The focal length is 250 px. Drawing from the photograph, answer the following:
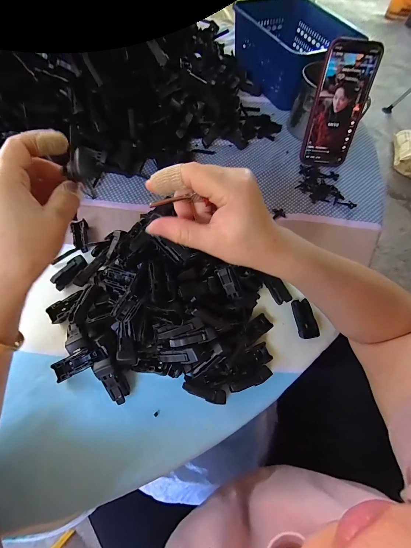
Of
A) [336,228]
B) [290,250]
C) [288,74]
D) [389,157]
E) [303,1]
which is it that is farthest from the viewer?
[389,157]

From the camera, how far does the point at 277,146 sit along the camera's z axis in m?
0.457

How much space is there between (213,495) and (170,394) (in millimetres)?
116

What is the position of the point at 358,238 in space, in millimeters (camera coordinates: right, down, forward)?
(226, -53, 374)

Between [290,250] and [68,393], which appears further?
[68,393]

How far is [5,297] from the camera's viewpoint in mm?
183

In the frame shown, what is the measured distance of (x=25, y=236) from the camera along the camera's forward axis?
18.3 cm

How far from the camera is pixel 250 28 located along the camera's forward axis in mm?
500

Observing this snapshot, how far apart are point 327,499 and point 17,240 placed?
317 millimetres

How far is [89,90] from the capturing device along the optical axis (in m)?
0.331

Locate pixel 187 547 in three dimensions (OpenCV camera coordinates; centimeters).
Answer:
(-1.5, 23.0, 21.2)

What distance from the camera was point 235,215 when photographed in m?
0.188

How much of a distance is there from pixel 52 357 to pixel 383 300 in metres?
0.360

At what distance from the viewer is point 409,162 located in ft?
5.050

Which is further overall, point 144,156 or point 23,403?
point 144,156

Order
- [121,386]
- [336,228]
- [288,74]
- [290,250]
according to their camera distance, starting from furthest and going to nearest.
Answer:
[288,74], [336,228], [121,386], [290,250]

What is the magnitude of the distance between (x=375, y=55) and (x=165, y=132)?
321mm

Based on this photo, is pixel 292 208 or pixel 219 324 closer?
pixel 219 324

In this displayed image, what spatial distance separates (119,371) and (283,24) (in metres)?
0.808

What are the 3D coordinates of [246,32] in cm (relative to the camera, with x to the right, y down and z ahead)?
(8.4, -49.7, 52.0)

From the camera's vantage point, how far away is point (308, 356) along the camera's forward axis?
11.53 inches

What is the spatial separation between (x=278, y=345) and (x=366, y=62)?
0.420 meters

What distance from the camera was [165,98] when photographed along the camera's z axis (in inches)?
15.22
